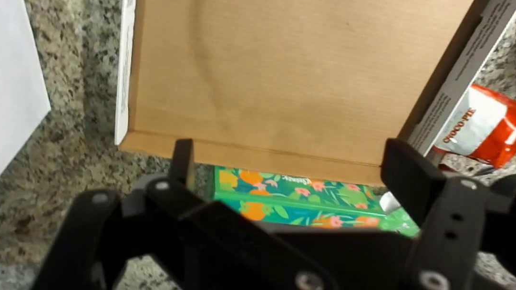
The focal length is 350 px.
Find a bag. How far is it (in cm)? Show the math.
Location: (484, 133)
Edges: (473, 158), (500, 93)
Span in the image = sqrt((500 - 473)^2 + (158 - 93)^2) = 70 px
Physical span ≈ 8.8 cm
Depth = focal length * physical span / span in the image = 350 * 8.8 / 70 = 44.0 cm
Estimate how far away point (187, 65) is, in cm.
42.5
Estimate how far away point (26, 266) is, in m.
0.437
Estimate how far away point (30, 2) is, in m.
0.384
